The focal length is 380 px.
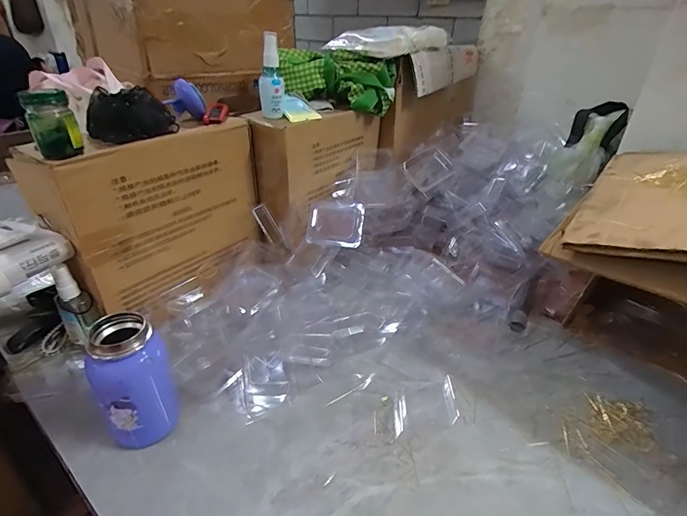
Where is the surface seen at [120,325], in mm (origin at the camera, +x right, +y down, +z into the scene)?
(-232, 70, 399)

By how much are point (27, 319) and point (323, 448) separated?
51.7cm

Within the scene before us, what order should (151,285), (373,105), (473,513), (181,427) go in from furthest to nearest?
(373,105) → (151,285) → (181,427) → (473,513)

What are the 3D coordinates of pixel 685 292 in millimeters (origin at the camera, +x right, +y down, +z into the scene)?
(354, 36, 398)

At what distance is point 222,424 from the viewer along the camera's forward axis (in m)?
0.456

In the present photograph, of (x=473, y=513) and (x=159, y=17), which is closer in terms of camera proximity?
(x=473, y=513)

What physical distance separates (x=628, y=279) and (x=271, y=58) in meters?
0.568

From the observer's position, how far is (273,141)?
0.607m

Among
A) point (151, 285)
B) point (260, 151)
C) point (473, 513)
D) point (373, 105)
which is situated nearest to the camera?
point (473, 513)

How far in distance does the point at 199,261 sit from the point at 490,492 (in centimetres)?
50.3

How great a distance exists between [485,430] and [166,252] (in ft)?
1.617

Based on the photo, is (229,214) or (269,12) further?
(269,12)

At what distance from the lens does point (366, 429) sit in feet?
1.484

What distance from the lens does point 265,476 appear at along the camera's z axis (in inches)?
15.95

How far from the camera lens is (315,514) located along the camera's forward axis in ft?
1.224

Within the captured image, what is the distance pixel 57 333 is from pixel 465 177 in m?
0.738

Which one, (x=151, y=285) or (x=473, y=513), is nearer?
(x=473, y=513)

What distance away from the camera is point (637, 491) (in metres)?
0.404

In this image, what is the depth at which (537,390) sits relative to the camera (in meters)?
0.505

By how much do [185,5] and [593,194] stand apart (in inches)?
28.98

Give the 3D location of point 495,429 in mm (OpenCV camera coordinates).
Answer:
(183, 206, 463)

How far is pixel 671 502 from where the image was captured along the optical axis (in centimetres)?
39.7

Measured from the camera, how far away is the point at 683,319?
1.863 feet
